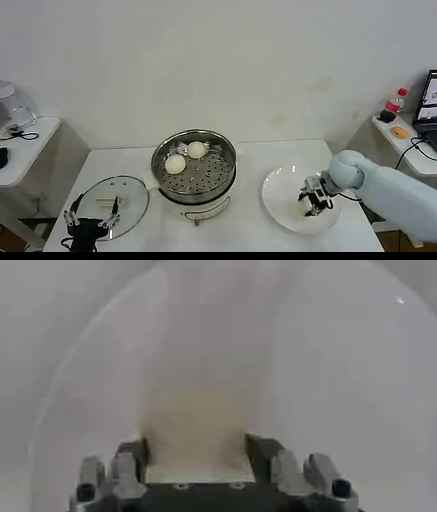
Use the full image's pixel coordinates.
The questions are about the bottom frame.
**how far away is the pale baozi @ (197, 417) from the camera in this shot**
approximately 23.0 cm

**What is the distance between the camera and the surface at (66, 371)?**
approximately 21.1 cm

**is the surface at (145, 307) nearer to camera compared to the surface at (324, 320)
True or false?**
true

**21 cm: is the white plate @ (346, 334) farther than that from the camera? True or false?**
true

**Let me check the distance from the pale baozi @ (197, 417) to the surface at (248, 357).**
approximately 5.6 cm

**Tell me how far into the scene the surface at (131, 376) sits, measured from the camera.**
approximately 22.9 cm

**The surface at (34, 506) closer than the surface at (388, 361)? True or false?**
true

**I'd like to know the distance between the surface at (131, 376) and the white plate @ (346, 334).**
approximately 14.9 cm

